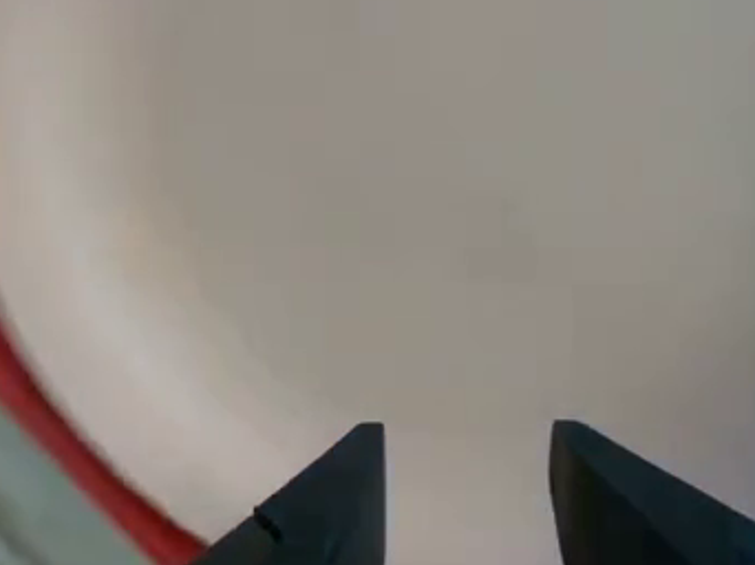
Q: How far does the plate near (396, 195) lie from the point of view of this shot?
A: 195 mm
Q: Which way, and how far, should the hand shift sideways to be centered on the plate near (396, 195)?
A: left by 14 mm
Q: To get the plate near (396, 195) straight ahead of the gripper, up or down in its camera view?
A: up
